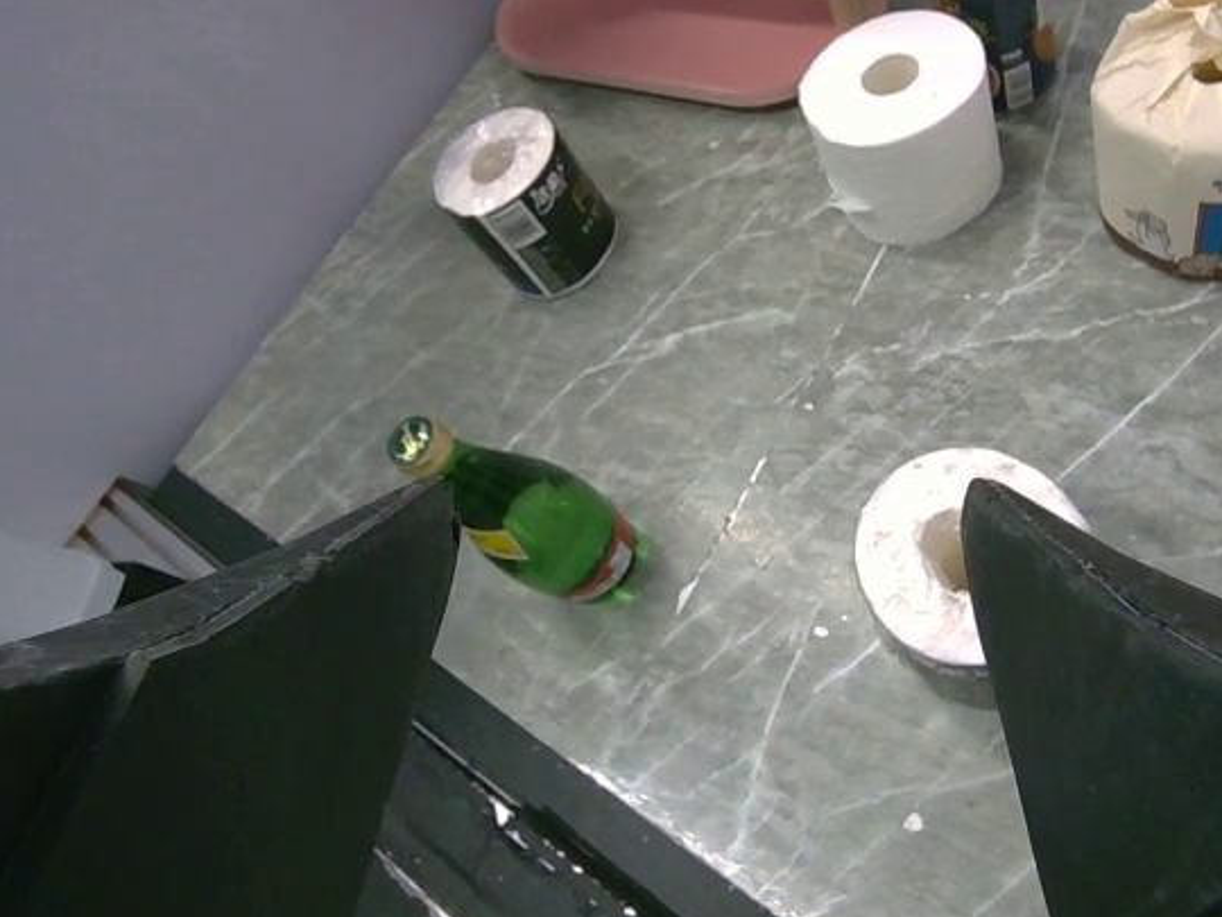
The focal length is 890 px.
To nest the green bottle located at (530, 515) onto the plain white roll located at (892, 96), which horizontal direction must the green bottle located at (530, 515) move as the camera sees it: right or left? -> Right.
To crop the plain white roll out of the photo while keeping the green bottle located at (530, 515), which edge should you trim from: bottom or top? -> Top.
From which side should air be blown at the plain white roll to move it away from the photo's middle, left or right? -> Left.
